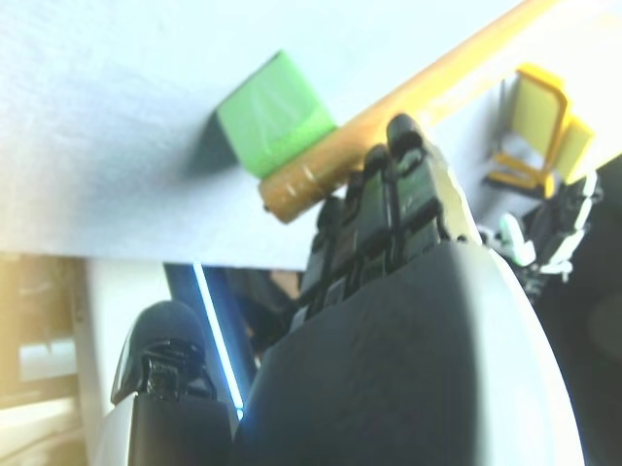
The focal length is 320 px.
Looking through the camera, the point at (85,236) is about 10 in away.
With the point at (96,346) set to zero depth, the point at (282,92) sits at -13 in.
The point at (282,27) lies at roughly 7 in from the camera.
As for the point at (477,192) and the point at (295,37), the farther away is the point at (477,192).
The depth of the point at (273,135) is 7 in.
